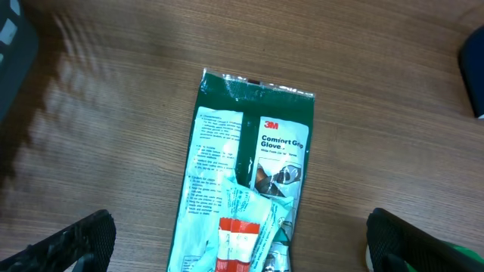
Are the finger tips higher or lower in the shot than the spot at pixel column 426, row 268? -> higher
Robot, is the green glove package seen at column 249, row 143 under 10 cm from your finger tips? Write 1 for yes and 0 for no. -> 0
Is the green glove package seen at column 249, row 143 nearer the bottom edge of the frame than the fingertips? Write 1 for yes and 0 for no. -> 0
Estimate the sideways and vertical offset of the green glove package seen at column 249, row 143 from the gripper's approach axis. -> 0.7 cm right, then 5.4 cm down
